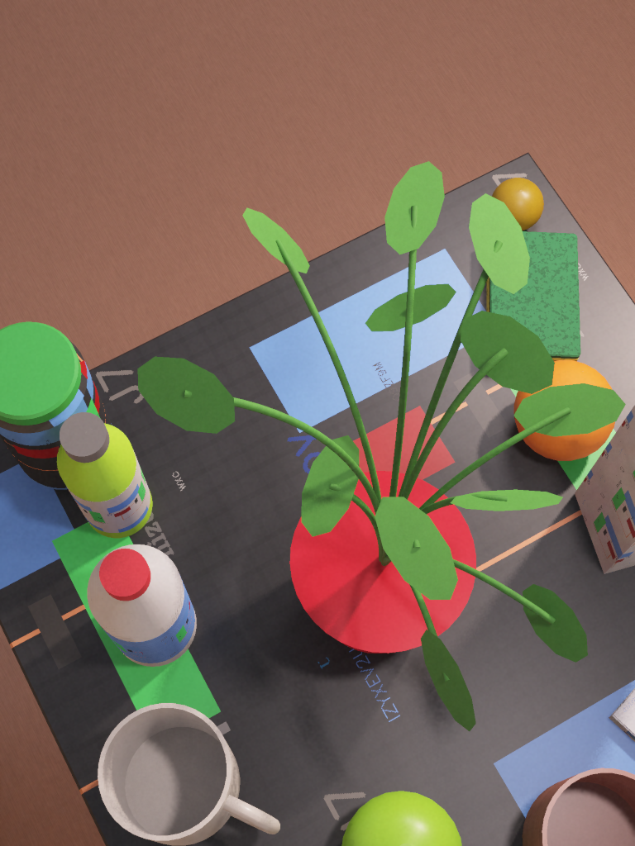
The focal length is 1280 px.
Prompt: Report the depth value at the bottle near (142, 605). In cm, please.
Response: Roughly 79.7 centimeters

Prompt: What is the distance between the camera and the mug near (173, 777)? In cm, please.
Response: Roughly 89.4 centimeters

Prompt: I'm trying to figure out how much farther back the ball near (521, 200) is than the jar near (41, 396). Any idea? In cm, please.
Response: Roughly 17.9 centimeters

